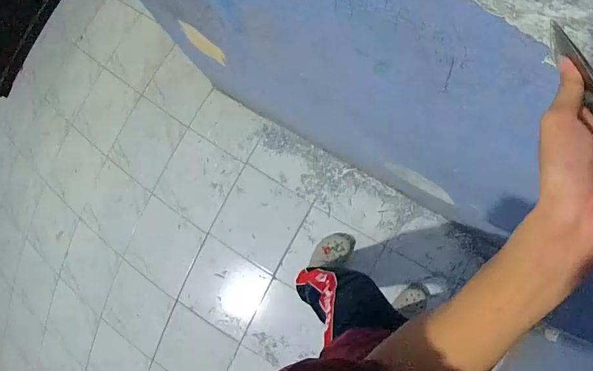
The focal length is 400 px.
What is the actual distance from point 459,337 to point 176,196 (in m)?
1.466

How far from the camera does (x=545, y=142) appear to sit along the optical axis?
21.1 cm

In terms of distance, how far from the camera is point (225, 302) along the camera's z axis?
1.480 meters

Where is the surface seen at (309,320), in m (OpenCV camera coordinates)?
(0.028, 0.483, 1.411)

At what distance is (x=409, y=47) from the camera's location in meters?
0.397

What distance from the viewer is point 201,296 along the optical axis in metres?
1.511

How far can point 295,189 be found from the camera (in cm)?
150.7

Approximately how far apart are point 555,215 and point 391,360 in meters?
0.193

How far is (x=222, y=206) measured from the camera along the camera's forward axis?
1.553 meters

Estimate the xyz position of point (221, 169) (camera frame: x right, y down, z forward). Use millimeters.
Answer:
(-302, -60, 1580)

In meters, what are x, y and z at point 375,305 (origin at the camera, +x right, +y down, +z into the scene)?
(0.146, 0.236, 0.758)

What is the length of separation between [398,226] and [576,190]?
50.39 inches

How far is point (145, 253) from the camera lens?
1591 millimetres

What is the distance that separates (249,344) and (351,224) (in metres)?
0.607

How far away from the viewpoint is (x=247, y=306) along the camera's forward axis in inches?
57.74

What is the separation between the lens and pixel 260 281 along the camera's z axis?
147.8 cm
